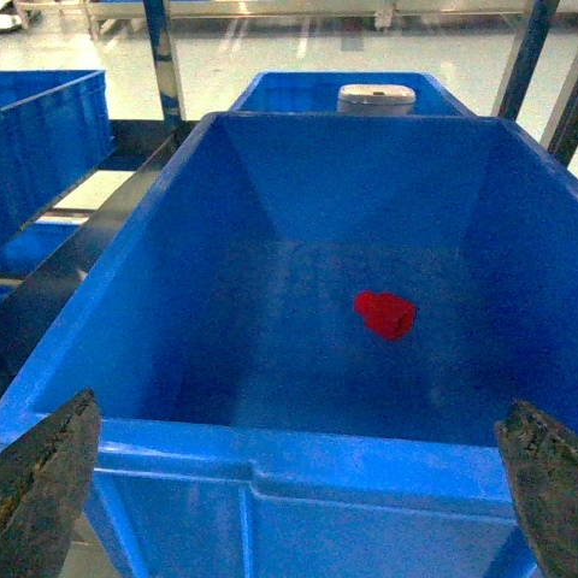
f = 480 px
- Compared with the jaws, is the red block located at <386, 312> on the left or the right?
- Right
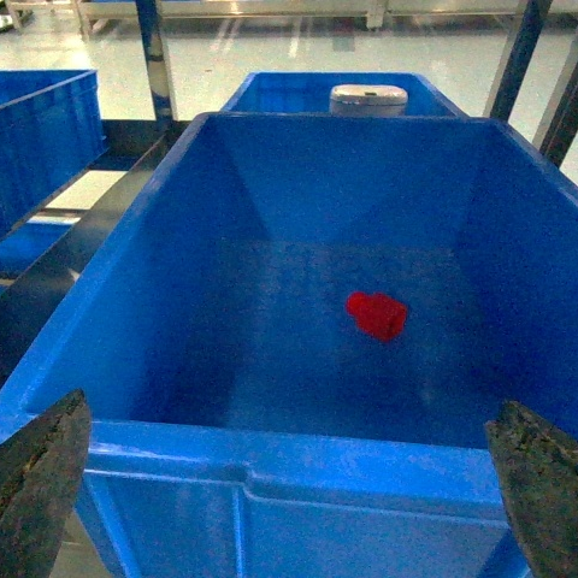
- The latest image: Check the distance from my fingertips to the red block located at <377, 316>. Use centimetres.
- Around 40.2 centimetres
